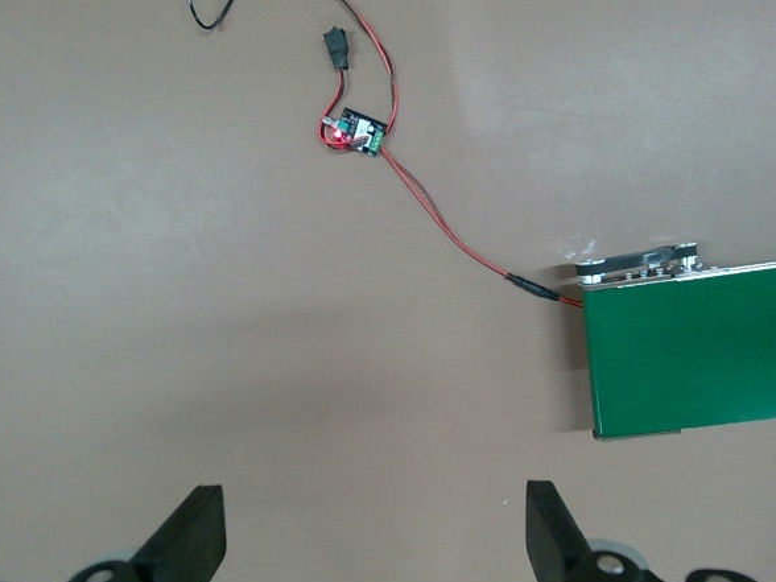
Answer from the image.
[request] Give me the in-plane correction for aiming the gripper at the small circuit board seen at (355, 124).
A: right 1.9 inches and down 8.4 inches B: left 1.9 inches and up 8.4 inches C: right 1.9 inches and up 8.4 inches D: left 1.9 inches and down 8.4 inches
[reply] B
[request] How far forward is the small circuit board, measured from the fingertips along where the gripper points?
A: 15.1 inches B: 9.0 inches
[reply] A
